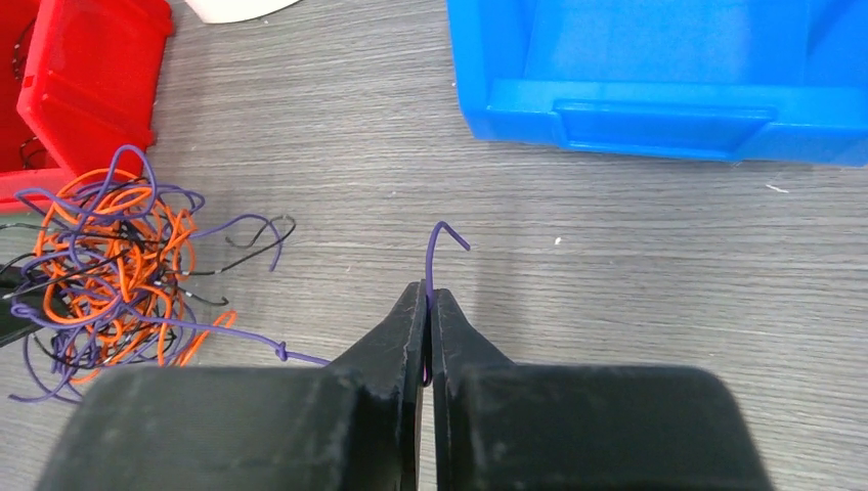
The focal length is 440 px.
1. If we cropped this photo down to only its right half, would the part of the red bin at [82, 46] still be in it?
no
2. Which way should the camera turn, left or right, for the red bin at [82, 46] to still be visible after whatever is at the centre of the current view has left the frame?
left
